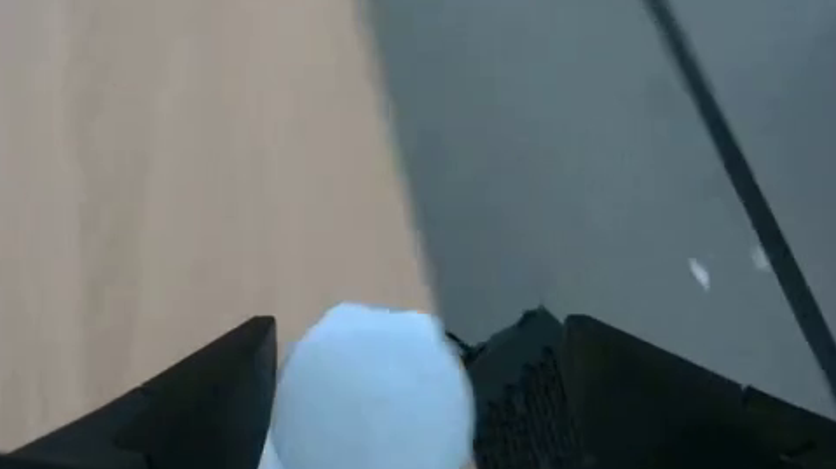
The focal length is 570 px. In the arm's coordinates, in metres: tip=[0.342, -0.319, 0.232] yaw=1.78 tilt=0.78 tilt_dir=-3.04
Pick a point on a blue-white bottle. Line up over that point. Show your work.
Blue-white bottle: at (370, 421)
Where the gripper would land: (412, 343)
Gap right in the picture ≈ -0.008 m
Gap up in the picture ≈ -0.016 m
Picture right, in the arm's axes = (cos(yaw), sin(yaw)) = (cos(1.78), sin(1.78)) = (-0.208, 0.978)
Picture up, in the arm's axes = (-sin(yaw), cos(yaw)) = (-0.978, -0.208)
Move = gap right × picture right + gap up × picture up = -0.008 × (-0.208, 0.978) + (-0.016) × (-0.978, -0.208) = (0.017, -0.004) m
New position = tip + move = (0.342, -0.319) + (0.017, -0.004) = (0.359, -0.323) m
Distance to move = √(0.017² + (-0.004)²) = 0.017 m
Already lined up (within 0.02 m)? 0.017 < 0.02, so yes
